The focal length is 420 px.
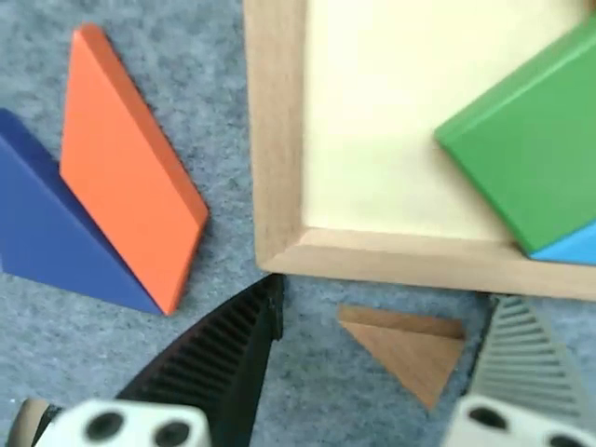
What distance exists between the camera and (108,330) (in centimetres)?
13.7

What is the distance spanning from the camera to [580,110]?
0.074 metres

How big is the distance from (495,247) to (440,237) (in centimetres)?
1.2

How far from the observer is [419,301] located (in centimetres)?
11.4

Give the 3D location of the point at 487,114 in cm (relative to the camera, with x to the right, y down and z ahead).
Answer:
(3.4, -2.0, 7.7)

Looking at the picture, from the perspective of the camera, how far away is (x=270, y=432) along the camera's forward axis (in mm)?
157

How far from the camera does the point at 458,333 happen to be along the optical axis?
112 mm

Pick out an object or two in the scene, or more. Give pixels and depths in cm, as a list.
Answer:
- orange parallelogram (130, 186): 9.6 cm
- dark blue triangle (47, 243): 10.8 cm
- small brown triangle (407, 345): 11.3 cm

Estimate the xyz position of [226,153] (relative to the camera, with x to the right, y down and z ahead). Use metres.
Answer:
(-0.017, -0.017, 0.098)

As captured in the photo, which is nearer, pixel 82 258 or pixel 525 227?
pixel 525 227

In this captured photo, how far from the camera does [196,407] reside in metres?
0.080

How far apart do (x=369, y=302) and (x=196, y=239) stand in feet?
0.165

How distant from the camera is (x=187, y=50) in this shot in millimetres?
87

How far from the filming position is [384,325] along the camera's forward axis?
0.367 feet

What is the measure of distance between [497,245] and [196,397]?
0.073 metres

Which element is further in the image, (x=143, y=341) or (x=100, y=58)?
(x=143, y=341)

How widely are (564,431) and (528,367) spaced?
0.018 metres

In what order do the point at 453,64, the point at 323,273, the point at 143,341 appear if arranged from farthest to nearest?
the point at 143,341 → the point at 323,273 → the point at 453,64
